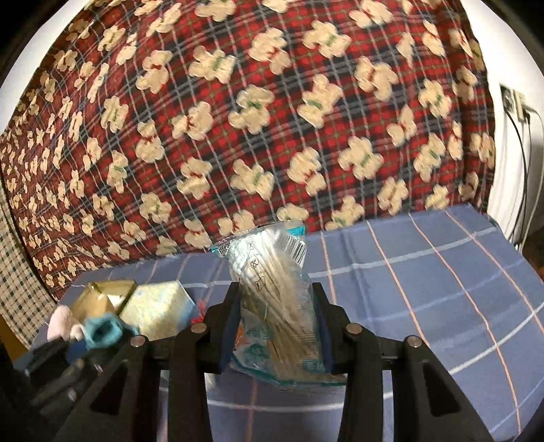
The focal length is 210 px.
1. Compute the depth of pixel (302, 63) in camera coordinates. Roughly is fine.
23 cm, roughly.
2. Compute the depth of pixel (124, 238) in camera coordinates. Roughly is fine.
40 cm, roughly.
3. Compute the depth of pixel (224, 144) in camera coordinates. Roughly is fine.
30 cm, roughly.
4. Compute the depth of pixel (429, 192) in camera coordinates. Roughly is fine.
32 cm, roughly.
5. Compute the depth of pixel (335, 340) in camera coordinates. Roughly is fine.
7 cm, roughly.
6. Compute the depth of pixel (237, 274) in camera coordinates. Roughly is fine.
12 cm, roughly.
